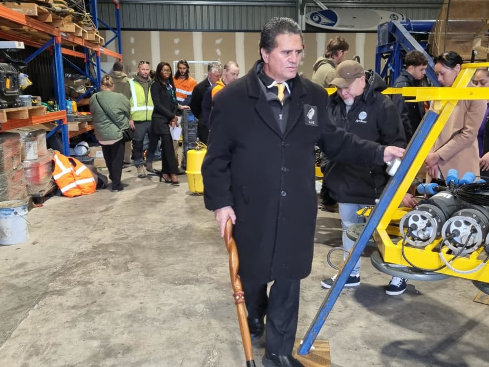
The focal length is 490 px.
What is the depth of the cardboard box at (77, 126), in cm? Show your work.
Opposite edges: (67, 125), (88, 125)
Real span ~ 31.8 cm
Span in pixels = 88 - 67 = 21 px
Distance = focal length * real span / span in pixels = 490 * 31.8 / 21 = 742.0 cm
